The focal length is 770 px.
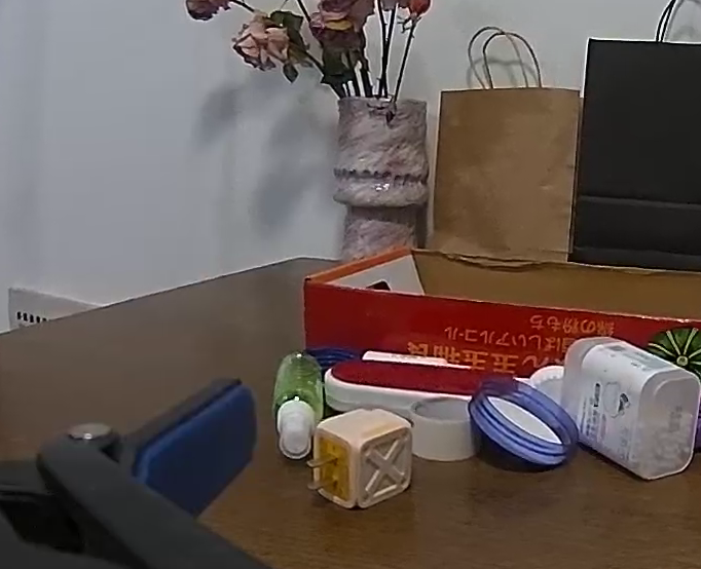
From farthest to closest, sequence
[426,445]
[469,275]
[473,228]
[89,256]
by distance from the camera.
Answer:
[89,256]
[473,228]
[469,275]
[426,445]

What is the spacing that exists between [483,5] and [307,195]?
0.41 m

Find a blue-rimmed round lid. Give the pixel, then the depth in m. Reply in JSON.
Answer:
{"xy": [522, 423], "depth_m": 0.428}

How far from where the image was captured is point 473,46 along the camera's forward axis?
105.8 cm

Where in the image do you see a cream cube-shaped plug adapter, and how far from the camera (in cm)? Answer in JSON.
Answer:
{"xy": [365, 457], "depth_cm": 38.0}

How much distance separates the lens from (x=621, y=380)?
411 mm

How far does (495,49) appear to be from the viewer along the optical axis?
3.415ft

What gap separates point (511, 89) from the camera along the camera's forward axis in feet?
3.28

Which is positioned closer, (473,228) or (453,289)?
(453,289)

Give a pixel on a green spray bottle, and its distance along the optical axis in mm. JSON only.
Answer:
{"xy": [298, 385], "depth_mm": 491}

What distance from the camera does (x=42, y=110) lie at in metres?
1.49

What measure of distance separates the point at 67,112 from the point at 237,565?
153.6 centimetres

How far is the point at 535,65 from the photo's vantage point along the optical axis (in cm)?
102.1

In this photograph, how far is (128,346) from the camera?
2.188 feet

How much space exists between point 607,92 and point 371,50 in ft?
1.15

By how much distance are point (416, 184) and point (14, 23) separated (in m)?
1.05

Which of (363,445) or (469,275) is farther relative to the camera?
(469,275)

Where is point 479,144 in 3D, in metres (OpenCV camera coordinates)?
(0.175, -0.192, 1.027)

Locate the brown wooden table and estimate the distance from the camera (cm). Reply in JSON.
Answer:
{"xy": [507, 534], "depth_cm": 35.3}

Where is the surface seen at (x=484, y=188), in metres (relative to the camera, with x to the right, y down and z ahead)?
(0.181, -0.130, 1.019)

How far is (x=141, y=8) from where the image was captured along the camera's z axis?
1.33 metres

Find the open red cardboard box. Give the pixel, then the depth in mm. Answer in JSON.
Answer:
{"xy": [522, 324], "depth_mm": 539}
